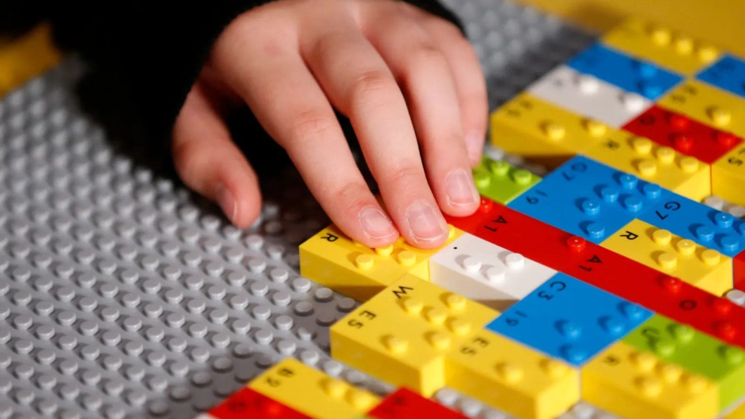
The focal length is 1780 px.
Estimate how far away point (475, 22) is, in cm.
62.6
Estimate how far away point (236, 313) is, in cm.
48.6
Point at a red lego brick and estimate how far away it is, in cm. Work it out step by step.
Position in the image: (683, 133)
Edges: (632, 120), (734, 147)
Size in the image = √((734 − 632)² + (147 − 120)²) = 106 px
Physical size ≈ 3.2 cm
Depth = focal length × physical size / size in the image = 1780 × 3.2 / 106 = 53.7 cm
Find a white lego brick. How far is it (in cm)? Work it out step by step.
Position in the image: (486, 271)
Edges: (429, 261), (544, 282)
Size in the image = √((544 − 429)² + (282 − 261)²) = 117 px
Physical size ≈ 3.2 cm
Depth = focal length × physical size / size in the image = 1780 × 3.2 / 117 = 48.7 cm
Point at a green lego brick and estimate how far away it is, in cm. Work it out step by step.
Position in the image: (502, 180)
Edges: (473, 176), (538, 182)
Size in the image = √((538 − 473)² + (182 − 176)²) = 65 px
Physical size ≈ 1.9 cm
Depth = focal length × physical size / size in the image = 1780 × 1.9 / 65 = 52.0 cm
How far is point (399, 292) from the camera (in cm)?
47.3
